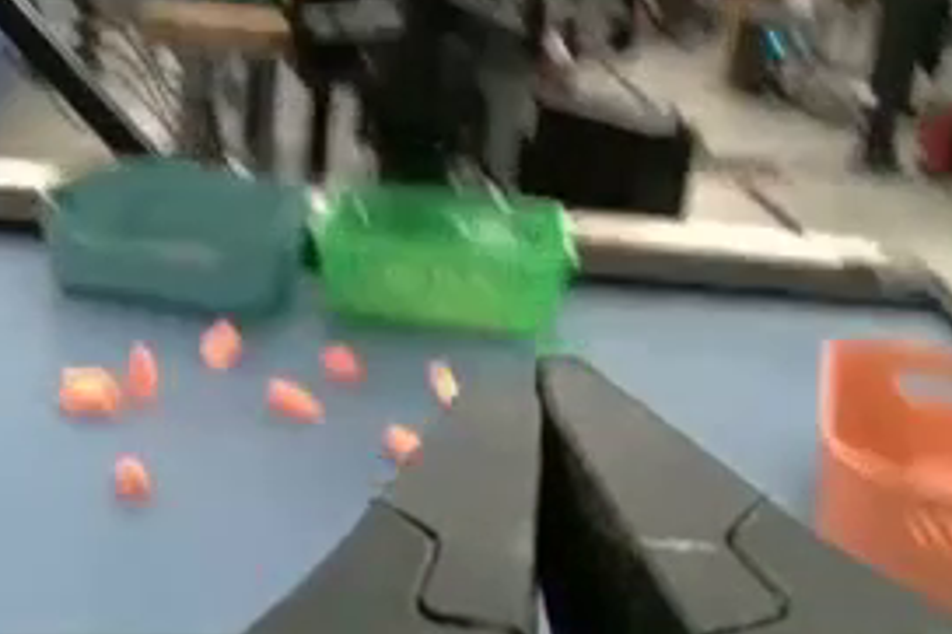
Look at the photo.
What's the real length of the green basket at column 449, row 260, longest dimension?
Answer:
14.4 cm.
Find the depth of the green basket at column 449, row 260.
Answer:
The green basket at column 449, row 260 sits about 65.5 cm away.
